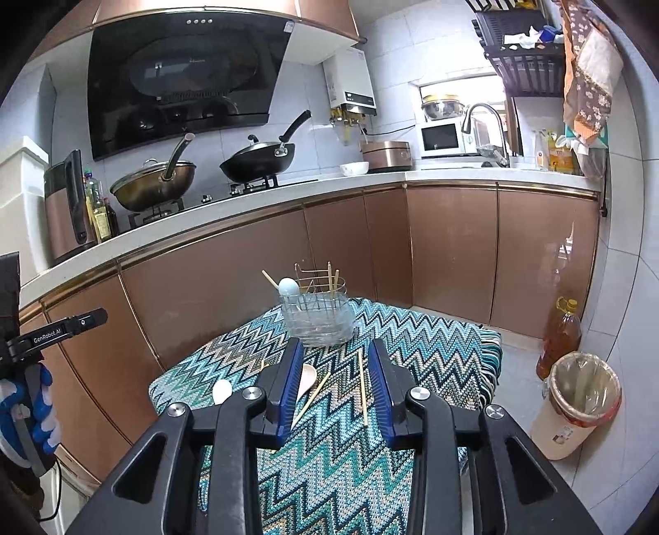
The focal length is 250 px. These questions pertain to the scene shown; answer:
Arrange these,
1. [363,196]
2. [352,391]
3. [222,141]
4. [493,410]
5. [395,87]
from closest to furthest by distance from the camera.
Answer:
1. [493,410]
2. [352,391]
3. [363,196]
4. [222,141]
5. [395,87]

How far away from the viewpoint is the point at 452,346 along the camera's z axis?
1.509ft

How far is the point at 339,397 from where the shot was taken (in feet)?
1.29

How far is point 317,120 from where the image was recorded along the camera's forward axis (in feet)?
4.50

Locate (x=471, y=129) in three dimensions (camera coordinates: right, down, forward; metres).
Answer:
(0.805, -0.891, 1.144)

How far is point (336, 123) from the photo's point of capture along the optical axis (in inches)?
57.42

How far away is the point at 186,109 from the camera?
767 mm

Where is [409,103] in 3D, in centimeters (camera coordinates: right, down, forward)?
(51.3, -122.5, 138.7)

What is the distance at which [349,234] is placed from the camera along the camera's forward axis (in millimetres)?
926

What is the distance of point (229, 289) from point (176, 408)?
0.63m

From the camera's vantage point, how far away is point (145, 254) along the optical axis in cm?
47.5

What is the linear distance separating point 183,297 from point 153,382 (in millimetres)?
233

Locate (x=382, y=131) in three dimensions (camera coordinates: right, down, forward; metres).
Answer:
(0.345, -1.086, 1.609)

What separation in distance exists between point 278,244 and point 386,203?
21.90 inches

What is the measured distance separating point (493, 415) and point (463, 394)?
33.8 centimetres

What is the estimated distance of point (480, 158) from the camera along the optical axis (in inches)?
47.60

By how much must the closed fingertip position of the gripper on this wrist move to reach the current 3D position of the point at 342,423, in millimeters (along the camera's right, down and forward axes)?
(9, 180, 211)

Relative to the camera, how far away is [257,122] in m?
1.07

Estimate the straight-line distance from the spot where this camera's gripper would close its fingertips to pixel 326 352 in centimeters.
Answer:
40.7

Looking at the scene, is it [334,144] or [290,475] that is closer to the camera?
[290,475]

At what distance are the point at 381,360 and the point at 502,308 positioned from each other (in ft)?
3.73

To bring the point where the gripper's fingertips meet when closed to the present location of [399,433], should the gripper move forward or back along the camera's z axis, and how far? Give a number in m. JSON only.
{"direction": "back", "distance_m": 0.062}

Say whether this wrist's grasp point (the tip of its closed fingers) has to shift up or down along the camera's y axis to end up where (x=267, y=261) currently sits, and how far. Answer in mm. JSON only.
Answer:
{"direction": "up", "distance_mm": 92}

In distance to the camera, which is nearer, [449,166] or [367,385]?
[367,385]

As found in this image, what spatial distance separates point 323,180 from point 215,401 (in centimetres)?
70.3

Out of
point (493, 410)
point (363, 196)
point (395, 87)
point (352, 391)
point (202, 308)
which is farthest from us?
point (395, 87)

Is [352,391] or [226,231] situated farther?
[226,231]
